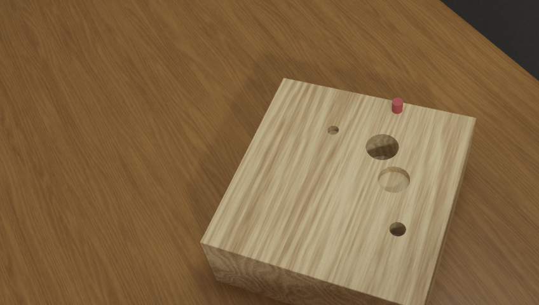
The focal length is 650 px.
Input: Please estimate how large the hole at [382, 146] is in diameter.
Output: 3 cm.
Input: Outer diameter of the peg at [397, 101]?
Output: 1 cm.
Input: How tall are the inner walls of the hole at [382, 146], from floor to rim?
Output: 4 cm.
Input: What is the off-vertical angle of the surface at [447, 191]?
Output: 90 degrees.
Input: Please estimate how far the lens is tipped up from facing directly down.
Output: 37 degrees.
